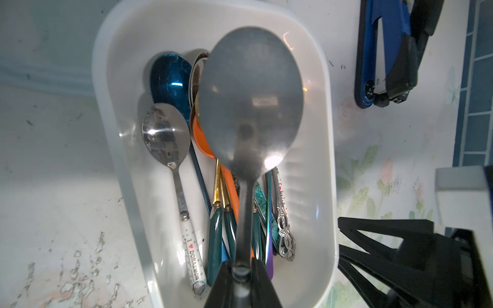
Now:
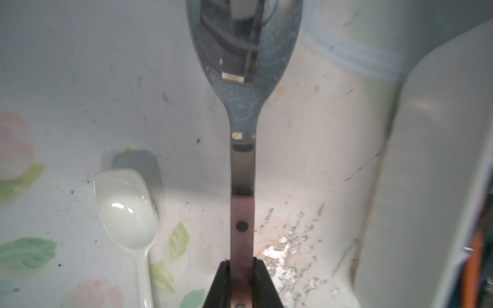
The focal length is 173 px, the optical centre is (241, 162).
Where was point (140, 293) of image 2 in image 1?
out of view
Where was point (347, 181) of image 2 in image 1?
[122, 200]
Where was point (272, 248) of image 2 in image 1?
[55, 301]
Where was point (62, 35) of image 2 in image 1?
out of view
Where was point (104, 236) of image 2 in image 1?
out of view
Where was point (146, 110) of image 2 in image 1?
out of view
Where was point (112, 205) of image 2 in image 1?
out of view
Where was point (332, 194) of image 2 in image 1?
[109, 218]
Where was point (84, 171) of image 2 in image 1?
out of view
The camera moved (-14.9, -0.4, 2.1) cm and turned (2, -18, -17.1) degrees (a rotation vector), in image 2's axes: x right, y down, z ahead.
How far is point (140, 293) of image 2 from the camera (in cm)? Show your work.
In image 1: out of view, so can't triangulate
Estimated depth: about 14.0 cm
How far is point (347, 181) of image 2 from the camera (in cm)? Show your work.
In image 1: (122, 200)
Lens distortion: small
Without the rotation = (122, 200) rotated by (-2, 18, 17.1) degrees = (183, 176)
Disparity in x = 183 - 347 = -164 px
Pixels from centre = 183 - 241 = -58 px
Depth = (focal length * move right - pixels from centre * move ahead) / disparity = (173 * (-14.9) - (-58) * 2.1) / (-164) = (-2577.7 - (-121.8)) / (-164) = -2455.9 / (-164) = 15.0 cm
